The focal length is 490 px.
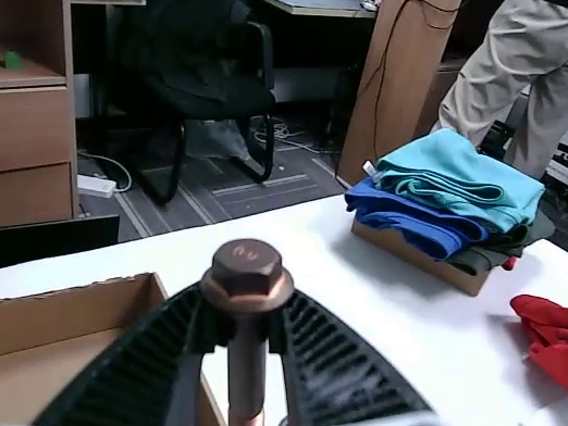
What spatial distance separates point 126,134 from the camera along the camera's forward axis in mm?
1595

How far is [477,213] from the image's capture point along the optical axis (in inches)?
17.92

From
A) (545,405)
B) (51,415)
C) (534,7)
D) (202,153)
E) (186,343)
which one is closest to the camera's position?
(51,415)

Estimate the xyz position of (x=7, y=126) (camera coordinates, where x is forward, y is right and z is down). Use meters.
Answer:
(0.858, -0.493, -0.154)

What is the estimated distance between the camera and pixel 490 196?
0.467 m

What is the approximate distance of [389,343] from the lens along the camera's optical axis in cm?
41.6

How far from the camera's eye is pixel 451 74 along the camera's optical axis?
1464 millimetres

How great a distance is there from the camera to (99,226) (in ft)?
2.909

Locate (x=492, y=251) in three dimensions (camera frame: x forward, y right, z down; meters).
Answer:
(0.466, 0.191, 0.035)

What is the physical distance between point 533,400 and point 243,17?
134.6 cm

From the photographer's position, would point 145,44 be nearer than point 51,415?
No

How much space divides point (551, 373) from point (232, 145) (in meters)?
1.362

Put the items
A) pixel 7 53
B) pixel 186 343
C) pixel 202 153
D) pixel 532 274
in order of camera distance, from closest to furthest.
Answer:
pixel 186 343
pixel 532 274
pixel 7 53
pixel 202 153

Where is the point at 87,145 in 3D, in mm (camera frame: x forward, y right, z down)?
(1523, -617, -213)

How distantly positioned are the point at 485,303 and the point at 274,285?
0.420 meters

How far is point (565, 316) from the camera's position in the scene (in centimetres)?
41.6

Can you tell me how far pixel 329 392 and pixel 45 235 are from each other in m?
0.856

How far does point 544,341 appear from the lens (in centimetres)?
42.6

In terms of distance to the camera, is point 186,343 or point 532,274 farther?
point 532,274

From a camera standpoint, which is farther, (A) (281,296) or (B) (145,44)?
(B) (145,44)

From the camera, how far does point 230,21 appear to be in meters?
1.469

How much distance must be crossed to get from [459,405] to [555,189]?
2.034 metres

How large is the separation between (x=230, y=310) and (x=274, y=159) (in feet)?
5.444
